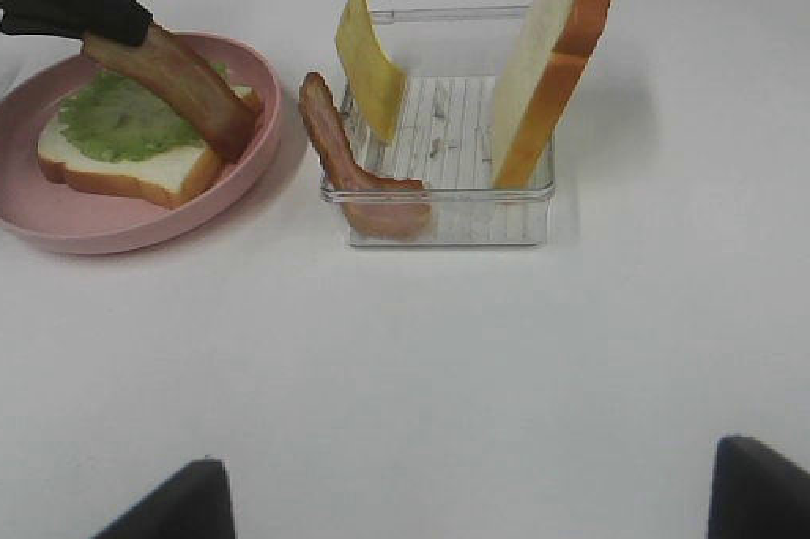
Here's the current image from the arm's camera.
If this photo were cut into a left photo and a right photo, which one, left or right, would the crust @ x=588, y=16 mostly fit into?
Right.
If a person has spotted the crust @ x=588, y=16, is looking rightward in the picture the right advice for finding the bacon strip @ x=164, y=63?
No.
If the bacon strip @ x=164, y=63 slid sideways at a constant speed, which way, right or left, would get it out of the photo later?
Right.
